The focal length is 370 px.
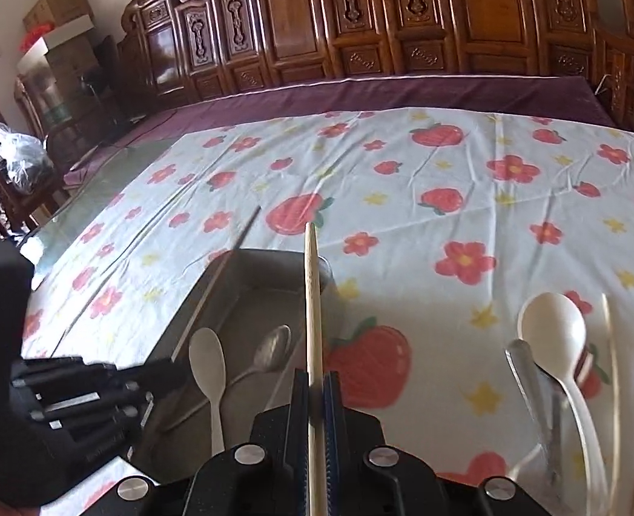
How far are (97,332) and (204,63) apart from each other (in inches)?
56.12

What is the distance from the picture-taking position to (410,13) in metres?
0.999

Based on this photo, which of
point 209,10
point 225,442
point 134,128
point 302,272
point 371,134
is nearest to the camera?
point 225,442

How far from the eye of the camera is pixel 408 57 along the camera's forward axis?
1092 mm

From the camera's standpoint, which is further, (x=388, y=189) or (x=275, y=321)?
(x=388, y=189)

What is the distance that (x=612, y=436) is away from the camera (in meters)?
0.176

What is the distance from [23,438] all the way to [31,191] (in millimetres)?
1902

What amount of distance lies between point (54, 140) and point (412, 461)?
1939 mm

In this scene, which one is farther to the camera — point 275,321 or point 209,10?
point 209,10

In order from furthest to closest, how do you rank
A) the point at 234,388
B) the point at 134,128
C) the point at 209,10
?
the point at 134,128
the point at 209,10
the point at 234,388

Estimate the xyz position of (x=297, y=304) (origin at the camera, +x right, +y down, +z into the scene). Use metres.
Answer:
(-0.018, 0.043, 0.341)

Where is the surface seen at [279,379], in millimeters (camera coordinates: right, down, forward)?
(-30, 97, 288)

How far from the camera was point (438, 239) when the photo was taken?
0.359 m

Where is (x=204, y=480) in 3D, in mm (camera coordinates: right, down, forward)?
(-24, 46, 65)

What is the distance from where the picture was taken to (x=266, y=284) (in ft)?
1.176

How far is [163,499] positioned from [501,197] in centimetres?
41.6

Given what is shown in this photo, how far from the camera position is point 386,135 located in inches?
21.60

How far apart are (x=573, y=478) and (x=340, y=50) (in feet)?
4.391

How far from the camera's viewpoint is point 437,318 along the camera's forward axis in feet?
0.964

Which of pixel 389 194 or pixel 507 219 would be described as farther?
pixel 389 194

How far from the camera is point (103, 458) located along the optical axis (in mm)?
130

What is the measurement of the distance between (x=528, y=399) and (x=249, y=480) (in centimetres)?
21.5

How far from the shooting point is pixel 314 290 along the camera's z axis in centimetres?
14.9
